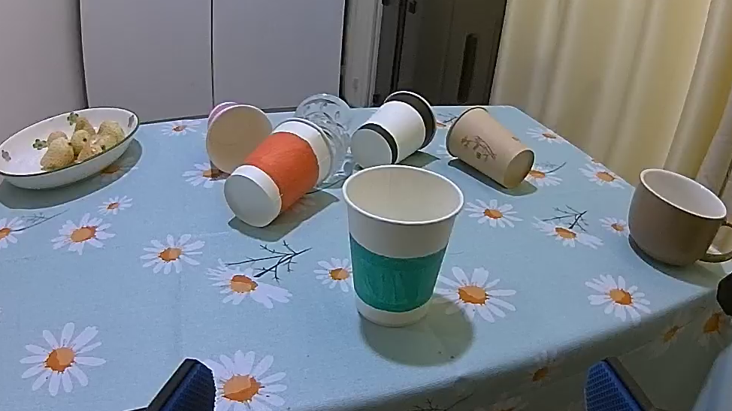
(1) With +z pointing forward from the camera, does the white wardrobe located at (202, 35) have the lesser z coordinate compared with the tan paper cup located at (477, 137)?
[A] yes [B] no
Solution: B
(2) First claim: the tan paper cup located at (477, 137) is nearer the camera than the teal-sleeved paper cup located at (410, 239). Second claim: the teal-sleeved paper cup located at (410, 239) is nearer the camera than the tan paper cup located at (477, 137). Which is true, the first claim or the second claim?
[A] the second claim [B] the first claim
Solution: A
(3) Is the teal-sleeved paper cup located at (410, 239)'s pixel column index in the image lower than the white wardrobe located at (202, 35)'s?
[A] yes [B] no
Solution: B
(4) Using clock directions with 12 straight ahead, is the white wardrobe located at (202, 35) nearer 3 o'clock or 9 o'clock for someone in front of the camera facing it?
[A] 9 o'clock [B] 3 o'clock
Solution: B
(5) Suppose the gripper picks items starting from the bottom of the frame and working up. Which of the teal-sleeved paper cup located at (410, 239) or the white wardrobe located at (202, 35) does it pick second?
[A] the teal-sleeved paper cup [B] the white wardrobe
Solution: B
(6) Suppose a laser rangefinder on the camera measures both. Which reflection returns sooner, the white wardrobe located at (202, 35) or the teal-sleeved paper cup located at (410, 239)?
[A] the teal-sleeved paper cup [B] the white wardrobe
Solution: A
